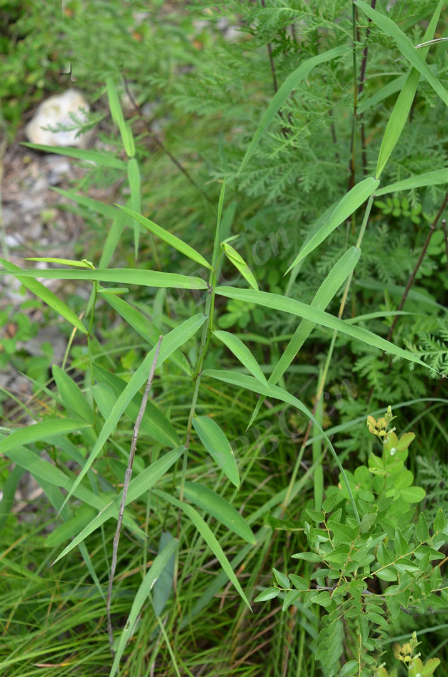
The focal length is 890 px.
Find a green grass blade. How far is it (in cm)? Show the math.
Location: (317, 319)
Edges: (216, 288), (427, 365)
Size in the image = sqrt((427 - 216)^2 + (365 - 288)^2) = 225 px
Real size: about 16.9 cm
Depth = focal length * real size / size in the image = 890 * 16.9 / 225 = 66.8 cm
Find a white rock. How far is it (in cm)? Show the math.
Location: (57, 118)
Edges: (31, 141), (86, 101)
Size in the image = sqrt((86 - 31)^2 + (141 - 101)^2) = 68 px
Real size: about 12.2 cm
Depth = focal length * real size / size in the image = 890 * 12.2 / 68 = 159.7 cm
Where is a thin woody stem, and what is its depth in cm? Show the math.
Location: (125, 488)
Edges: (111, 652), (160, 336)
Size in the image = sqrt((160 - 111)^2 + (652 - 336)^2) = 320 px
Real size: about 23.1 cm
Depth = focal length * real size / size in the image = 890 * 23.1 / 320 = 64.2 cm
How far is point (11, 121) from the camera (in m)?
1.635
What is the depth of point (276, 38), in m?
0.872
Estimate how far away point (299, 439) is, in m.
0.975
